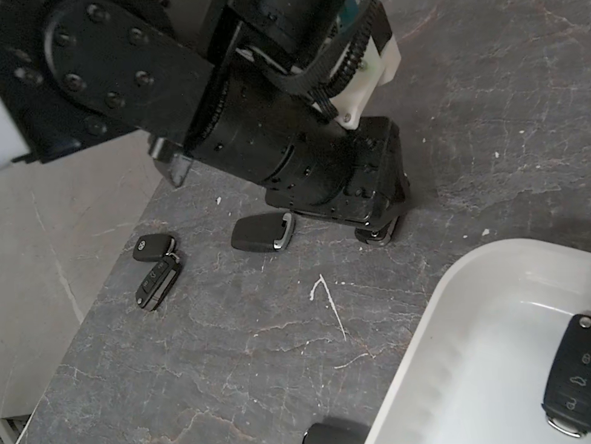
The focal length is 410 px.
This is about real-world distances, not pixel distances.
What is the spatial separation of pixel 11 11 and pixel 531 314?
306 mm

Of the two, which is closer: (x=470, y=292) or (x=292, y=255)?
(x=470, y=292)

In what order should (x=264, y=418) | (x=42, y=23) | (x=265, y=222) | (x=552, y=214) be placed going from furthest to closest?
1. (x=265, y=222)
2. (x=264, y=418)
3. (x=552, y=214)
4. (x=42, y=23)

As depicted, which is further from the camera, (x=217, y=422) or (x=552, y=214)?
(x=217, y=422)

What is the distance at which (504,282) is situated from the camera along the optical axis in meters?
0.26

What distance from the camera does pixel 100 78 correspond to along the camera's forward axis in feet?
0.54

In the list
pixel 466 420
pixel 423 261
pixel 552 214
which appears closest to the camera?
pixel 466 420

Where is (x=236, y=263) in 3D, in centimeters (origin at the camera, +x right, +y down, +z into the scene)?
(-6.4, 4.6, 46.9)

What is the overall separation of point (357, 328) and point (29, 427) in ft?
1.58

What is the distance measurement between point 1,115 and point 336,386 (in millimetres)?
274

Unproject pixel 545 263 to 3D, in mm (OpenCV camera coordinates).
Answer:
(152, 24, 229)

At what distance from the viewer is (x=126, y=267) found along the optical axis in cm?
59.3

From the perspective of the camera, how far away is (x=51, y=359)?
644mm

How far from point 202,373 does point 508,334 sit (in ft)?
0.99

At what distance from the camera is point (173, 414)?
16.61 inches

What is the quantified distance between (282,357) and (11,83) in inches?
11.27

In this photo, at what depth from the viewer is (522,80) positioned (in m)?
0.36

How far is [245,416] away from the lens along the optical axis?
1.215 feet

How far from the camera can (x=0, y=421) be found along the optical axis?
23.83 inches

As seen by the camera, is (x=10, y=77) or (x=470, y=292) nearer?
(x=10, y=77)

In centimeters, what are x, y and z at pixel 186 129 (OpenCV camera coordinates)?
(-4.5, -3.6, 18.6)

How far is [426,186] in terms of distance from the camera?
36.6 centimetres

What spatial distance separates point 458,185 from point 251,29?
22.5cm
